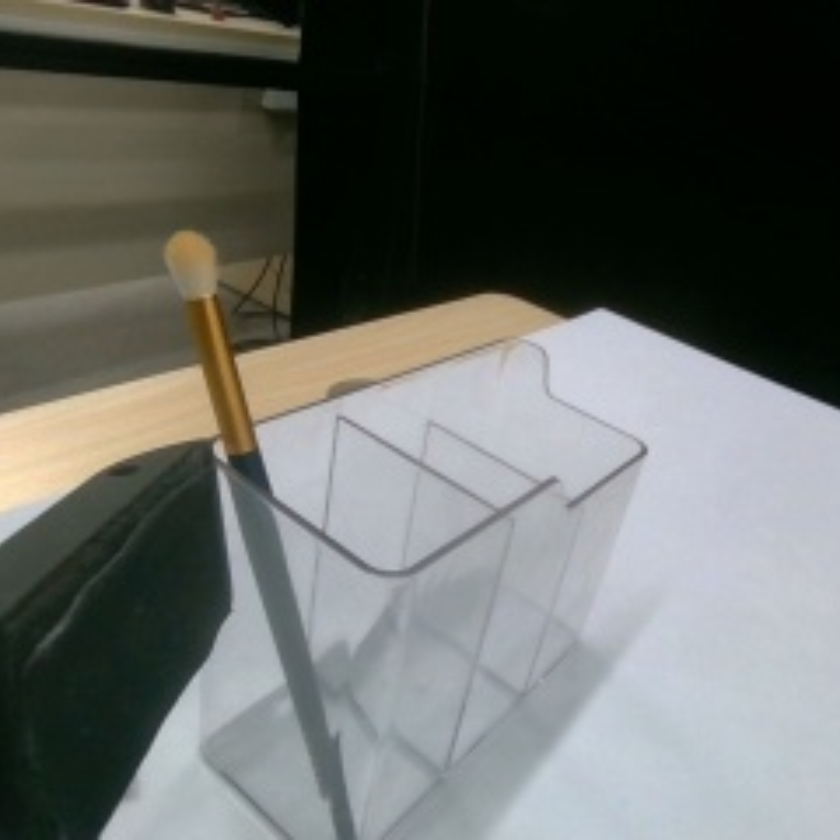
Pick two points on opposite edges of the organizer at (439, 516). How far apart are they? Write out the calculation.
Physical size ≈ 14.9 cm
Opposite edges: (205, 748), (554, 399)
Size in pixels = √((554 − 205)² + (748 − 399)²) = 494 px
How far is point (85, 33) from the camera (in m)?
1.19
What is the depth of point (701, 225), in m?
1.19
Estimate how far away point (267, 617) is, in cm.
16.9
